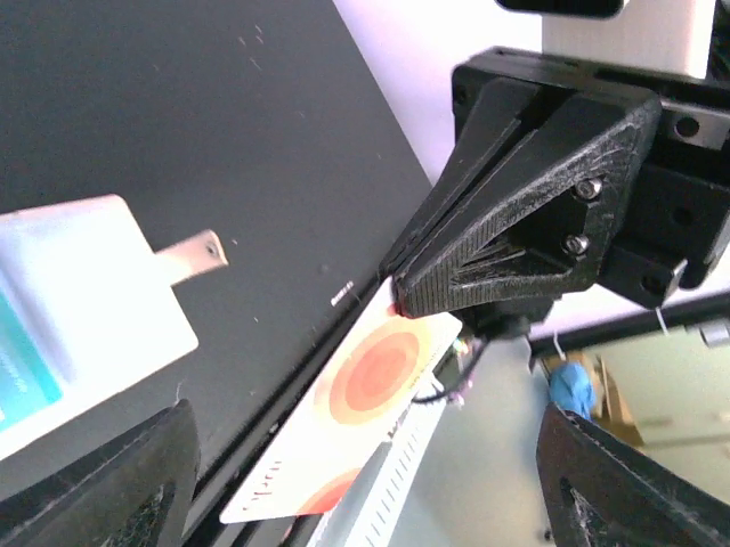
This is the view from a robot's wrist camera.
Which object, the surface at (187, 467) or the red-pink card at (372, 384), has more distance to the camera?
The red-pink card at (372, 384)

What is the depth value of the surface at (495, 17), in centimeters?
61.0 cm

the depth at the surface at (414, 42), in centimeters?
66.3 cm

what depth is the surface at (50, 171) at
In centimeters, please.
24.5 cm

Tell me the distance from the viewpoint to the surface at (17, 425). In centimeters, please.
19.2 cm

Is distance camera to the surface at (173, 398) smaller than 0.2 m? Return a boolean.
False

